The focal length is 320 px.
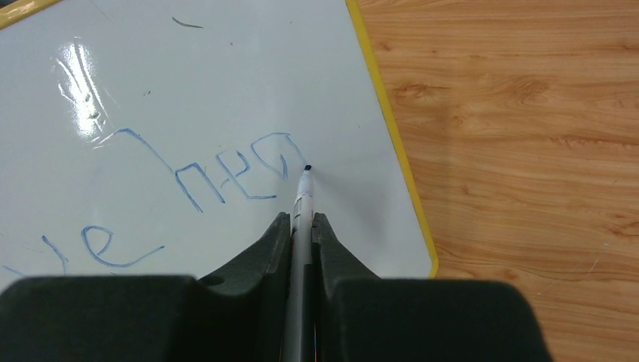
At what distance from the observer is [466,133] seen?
32.9 cm

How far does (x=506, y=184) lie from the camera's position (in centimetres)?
30.4

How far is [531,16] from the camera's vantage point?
0.362 m

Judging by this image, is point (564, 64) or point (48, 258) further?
point (564, 64)

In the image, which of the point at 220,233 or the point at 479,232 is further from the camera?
the point at 479,232

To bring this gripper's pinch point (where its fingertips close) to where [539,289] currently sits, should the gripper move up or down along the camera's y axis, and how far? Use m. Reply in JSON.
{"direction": "down", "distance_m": 0.073}

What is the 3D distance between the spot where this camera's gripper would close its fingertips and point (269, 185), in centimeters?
4.6

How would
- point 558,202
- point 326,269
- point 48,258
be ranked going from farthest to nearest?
1. point 558,202
2. point 48,258
3. point 326,269

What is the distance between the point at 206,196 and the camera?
184 mm

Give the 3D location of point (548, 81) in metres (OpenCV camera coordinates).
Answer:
(0.240, -0.101, 0.331)

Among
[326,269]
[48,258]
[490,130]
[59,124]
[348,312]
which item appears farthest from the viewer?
[490,130]

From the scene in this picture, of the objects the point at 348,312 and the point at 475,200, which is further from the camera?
the point at 475,200

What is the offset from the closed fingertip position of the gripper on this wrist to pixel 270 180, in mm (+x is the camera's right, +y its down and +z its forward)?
(-20, -19, 36)

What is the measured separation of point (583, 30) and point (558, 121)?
11.7 cm

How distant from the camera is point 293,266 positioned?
0.098 metres

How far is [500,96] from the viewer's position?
1.102 ft

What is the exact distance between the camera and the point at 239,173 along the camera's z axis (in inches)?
7.10

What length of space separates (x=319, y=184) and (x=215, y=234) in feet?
0.233

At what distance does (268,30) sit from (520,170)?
273mm

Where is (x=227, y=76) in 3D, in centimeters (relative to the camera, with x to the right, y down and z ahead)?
(-4.3, -5.0, 15.6)

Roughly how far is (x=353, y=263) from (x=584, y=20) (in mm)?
427

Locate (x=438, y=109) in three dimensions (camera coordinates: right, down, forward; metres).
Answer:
(0.131, -0.074, 0.345)

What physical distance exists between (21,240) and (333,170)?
0.174 m

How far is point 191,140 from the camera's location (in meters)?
0.167

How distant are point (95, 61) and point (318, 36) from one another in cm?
10.3

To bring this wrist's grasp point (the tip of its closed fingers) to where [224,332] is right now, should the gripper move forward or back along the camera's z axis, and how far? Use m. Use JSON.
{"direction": "back", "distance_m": 0.109}

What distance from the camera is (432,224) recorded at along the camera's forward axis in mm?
305
